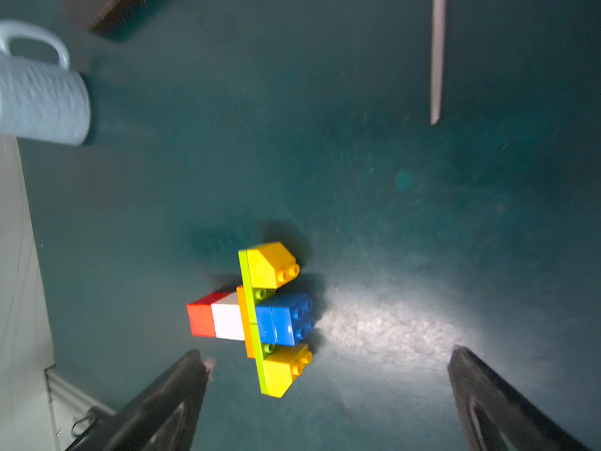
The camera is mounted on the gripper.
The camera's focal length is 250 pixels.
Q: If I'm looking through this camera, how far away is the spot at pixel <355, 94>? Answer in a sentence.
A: The range from the camera to the spot at pixel <355, 94> is 19.7 centimetres.
